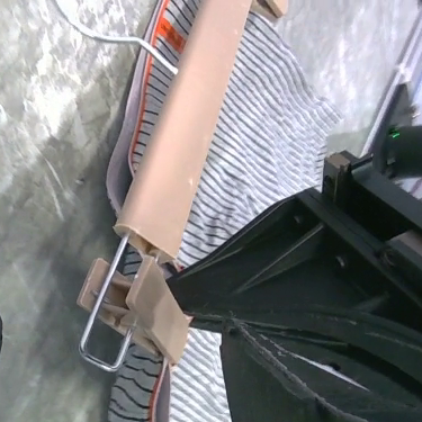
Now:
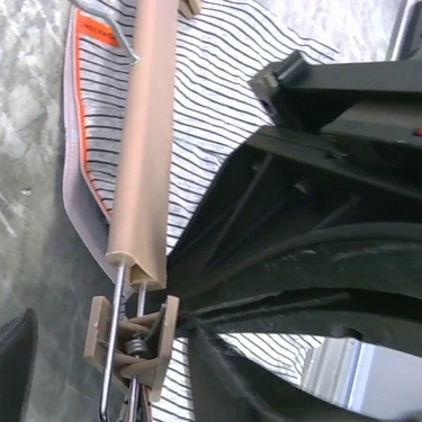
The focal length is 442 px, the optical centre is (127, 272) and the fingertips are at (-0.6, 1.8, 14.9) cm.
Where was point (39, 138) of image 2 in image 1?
[100, 135]
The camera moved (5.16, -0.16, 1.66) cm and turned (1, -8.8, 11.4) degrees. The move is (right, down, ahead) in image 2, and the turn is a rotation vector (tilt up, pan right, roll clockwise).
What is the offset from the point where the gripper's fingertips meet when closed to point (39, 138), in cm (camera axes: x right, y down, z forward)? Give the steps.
Same point in image 1: (100, 135)
Lens distortion: small
Corrected for the turn = (100, 135) rotated by (-1, 8.8, -11.4) degrees = (142, 145)
Shift in x = 142 - 39 = 103 px
Pixels from centre = 142 - 127 = 15 px
Depth = (focal length · move right - pixels from centre · move ahead) / shift = (442 · 5.16 - 15 · 1.66) / 103 = (2280.72 - 24.9) / 103 = 2255.82 / 103 = 21.9 cm
Right of the camera = (x - centre x) · depth / focal length = (39 - 127) · 21.9 / 442 = -4.4 cm
Down from the camera = (y - centre y) · depth / focal length = (138 - 272) · 21.9 / 442 = -6.6 cm
Offset = (right, down, depth) - fingertips = (-4.4, -6.6, 21.9) - (-0.6, 1.8, 14.9) = (-3.8, -8.4, 7.0) cm
Between the fingers? no
